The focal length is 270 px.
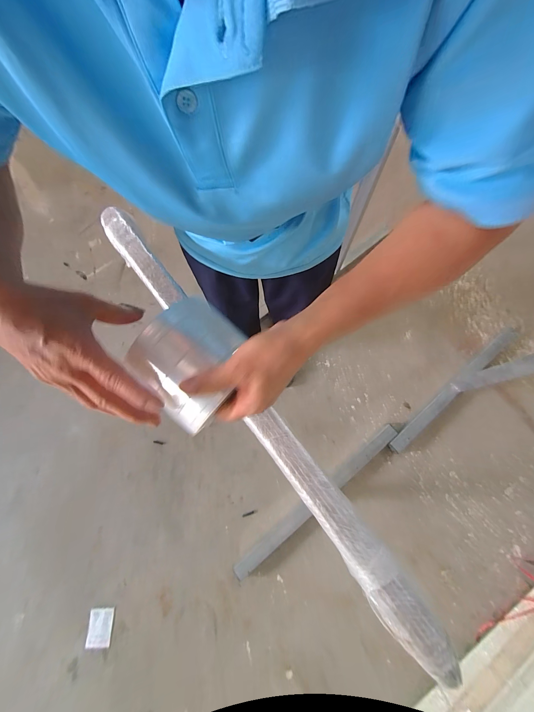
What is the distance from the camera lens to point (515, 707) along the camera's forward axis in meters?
0.666

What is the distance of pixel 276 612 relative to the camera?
0.890 meters

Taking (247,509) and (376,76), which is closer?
(376,76)

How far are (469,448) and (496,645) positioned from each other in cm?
55.6

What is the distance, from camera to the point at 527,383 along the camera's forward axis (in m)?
1.097

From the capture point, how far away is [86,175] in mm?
1427

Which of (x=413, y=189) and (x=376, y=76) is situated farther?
(x=413, y=189)

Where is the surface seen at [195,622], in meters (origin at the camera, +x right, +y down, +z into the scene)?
(-0.236, 0.874, 0.879)

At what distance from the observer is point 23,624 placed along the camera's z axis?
0.875 meters

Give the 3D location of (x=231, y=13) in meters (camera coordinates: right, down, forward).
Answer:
(-0.014, -0.141, 0.110)

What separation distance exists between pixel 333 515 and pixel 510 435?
112.8 centimetres

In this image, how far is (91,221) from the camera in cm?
142.6

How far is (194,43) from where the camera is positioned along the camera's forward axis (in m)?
0.124

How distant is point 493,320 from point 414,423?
649 millimetres

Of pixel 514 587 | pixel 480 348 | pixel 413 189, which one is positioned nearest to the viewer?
pixel 413 189

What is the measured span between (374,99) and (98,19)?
0.511 feet

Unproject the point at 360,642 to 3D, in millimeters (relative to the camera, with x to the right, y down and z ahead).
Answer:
(293, 897, 840)

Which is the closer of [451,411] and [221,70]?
[221,70]

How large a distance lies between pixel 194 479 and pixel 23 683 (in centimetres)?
72.7

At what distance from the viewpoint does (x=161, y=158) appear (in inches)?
8.01

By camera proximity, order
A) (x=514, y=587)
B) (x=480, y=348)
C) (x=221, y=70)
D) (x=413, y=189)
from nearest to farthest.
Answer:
(x=221, y=70)
(x=413, y=189)
(x=514, y=587)
(x=480, y=348)

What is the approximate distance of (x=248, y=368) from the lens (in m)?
0.231

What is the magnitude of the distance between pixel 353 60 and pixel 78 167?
1.858m
